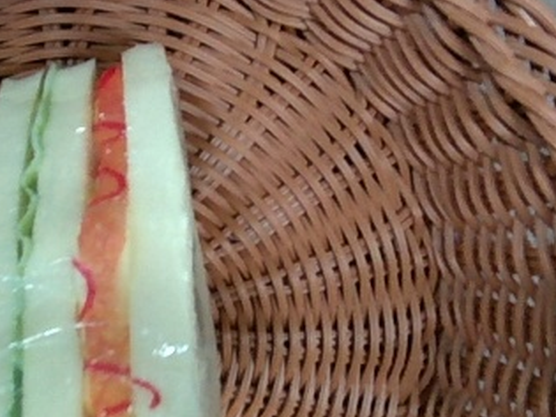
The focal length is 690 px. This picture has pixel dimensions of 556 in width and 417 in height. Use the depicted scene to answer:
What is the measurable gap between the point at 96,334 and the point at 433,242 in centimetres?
11.7

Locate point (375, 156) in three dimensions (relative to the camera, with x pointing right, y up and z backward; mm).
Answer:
(27, 15, -205)

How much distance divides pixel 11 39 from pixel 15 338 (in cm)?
9.6

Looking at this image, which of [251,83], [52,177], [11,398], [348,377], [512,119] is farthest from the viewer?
[348,377]

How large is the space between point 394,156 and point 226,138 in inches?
1.94

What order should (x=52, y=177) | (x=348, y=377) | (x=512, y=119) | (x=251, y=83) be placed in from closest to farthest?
(x=52, y=177) → (x=512, y=119) → (x=251, y=83) → (x=348, y=377)

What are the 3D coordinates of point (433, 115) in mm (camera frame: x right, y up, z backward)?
(40, 24, -187)

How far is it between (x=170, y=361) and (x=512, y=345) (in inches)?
4.34

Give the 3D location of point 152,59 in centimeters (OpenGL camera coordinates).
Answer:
(-3.1, 3.7, -16.8)

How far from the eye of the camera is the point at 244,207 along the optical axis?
0.20 m

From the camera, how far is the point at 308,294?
0.21 m

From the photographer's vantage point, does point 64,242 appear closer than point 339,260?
Yes

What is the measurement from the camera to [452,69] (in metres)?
0.17

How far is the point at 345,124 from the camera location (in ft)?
0.66

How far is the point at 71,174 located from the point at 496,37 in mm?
97

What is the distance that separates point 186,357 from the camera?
0.13m

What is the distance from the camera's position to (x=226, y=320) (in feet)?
0.70

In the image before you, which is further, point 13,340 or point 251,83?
point 251,83

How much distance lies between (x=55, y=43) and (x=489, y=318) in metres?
0.15

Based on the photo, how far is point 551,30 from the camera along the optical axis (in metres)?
0.16

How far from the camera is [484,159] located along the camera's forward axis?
0.18 m

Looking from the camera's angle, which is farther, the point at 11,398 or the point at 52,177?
the point at 52,177

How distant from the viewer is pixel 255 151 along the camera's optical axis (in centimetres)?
20.1
